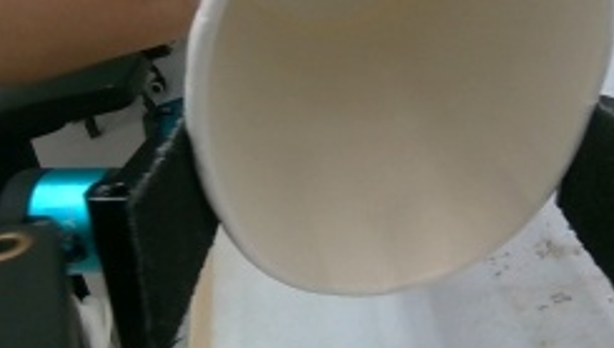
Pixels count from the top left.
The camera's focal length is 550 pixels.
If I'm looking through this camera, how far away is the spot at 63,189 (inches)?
3.3

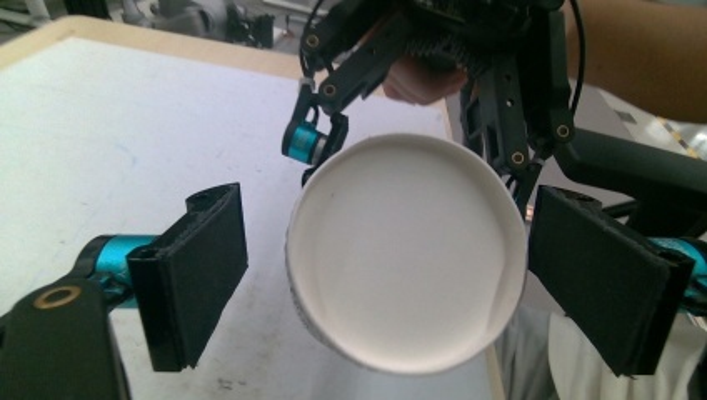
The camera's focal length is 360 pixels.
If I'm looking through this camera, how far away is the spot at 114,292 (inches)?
2.8

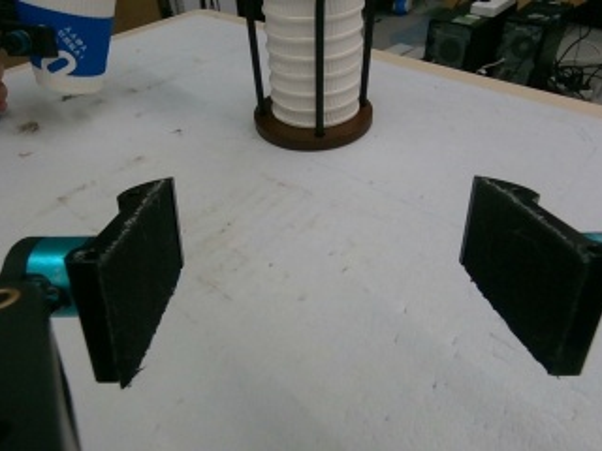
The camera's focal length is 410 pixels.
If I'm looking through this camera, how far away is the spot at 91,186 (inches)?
12.4

